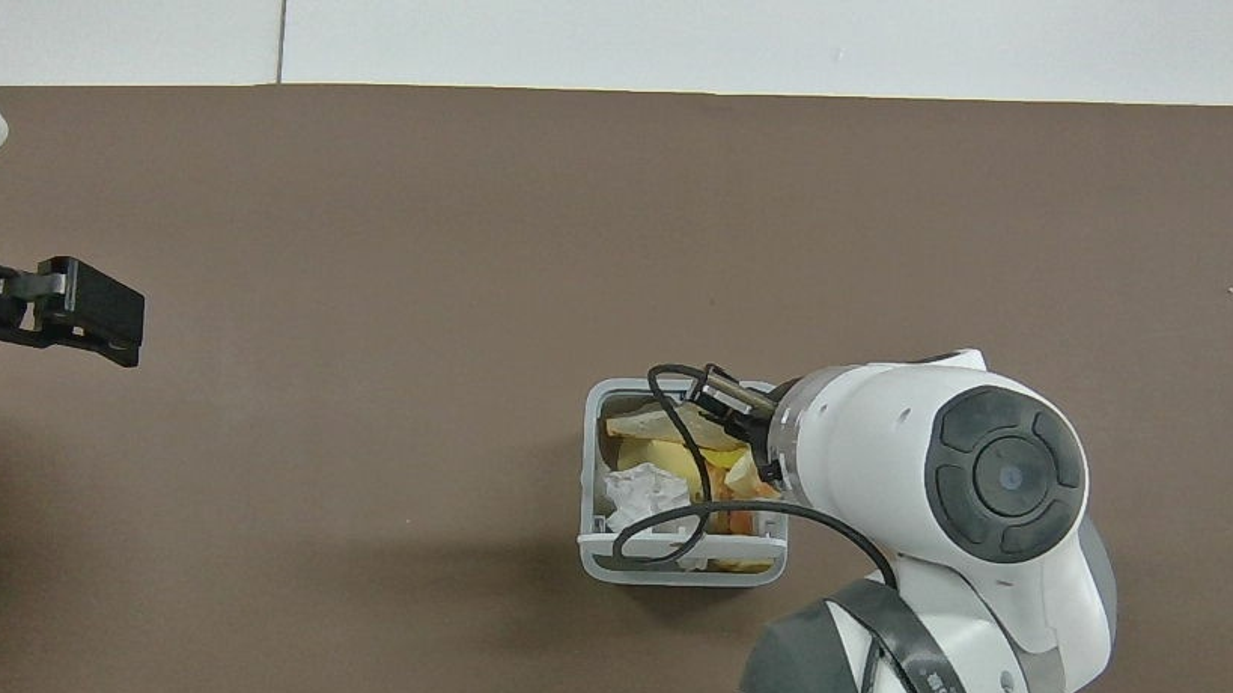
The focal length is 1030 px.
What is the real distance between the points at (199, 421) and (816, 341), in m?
0.53
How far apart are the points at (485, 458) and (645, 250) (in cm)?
23.0
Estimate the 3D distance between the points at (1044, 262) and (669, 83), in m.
0.37
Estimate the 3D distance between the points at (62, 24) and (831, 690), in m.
0.96
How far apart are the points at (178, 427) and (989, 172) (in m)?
0.74
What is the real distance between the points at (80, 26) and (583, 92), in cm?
46.3
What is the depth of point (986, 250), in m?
0.92
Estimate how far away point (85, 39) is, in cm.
93.5
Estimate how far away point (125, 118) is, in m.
0.93
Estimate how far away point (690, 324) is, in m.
0.90
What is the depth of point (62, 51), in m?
0.94
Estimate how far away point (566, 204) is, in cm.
92.1
